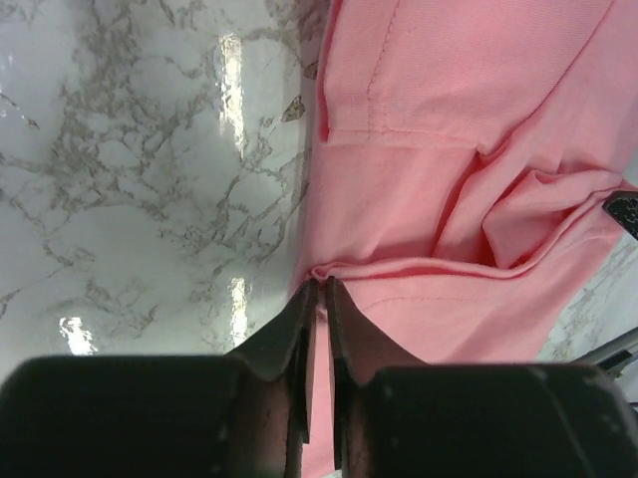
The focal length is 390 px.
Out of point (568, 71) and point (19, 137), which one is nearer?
point (19, 137)

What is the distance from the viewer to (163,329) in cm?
13.5

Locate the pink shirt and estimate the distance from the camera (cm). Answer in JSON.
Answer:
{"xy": [470, 178], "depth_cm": 15.3}

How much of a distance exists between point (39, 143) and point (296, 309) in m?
0.075

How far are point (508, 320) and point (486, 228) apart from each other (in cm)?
8.7

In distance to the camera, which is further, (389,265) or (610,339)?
(610,339)

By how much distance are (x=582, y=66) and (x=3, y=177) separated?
0.184m

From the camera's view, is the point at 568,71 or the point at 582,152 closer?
the point at 568,71

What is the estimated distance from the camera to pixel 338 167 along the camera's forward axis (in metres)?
0.126

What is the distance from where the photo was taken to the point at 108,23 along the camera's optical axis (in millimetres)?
84

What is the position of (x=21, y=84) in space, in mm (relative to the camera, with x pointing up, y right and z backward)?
(33, -65, -82)

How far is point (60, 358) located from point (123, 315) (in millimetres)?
101

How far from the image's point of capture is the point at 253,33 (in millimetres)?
98

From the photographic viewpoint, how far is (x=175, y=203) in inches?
4.45

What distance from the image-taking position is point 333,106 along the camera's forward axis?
10.9 cm

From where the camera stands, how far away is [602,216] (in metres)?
0.220

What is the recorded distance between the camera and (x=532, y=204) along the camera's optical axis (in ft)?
0.583

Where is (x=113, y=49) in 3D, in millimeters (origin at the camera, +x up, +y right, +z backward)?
(43, -47, -86)
